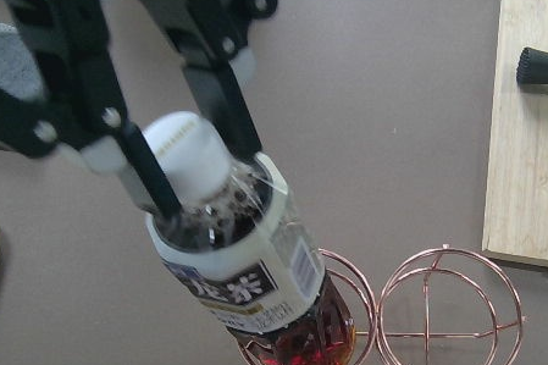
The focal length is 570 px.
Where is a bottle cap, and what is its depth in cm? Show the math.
Location: (193, 156)
Endpoints: (169, 113), (214, 193)
Apparent span = √((214 - 169)² + (193 - 113)²) = 92 px
Physical span ≈ 3.5 cm
Distance from the camera = focal length × physical span / apparent span = 570 × 3.5 / 92 = 21.7 cm
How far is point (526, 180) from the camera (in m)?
0.50
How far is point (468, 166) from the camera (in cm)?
51.8
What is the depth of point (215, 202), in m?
0.23
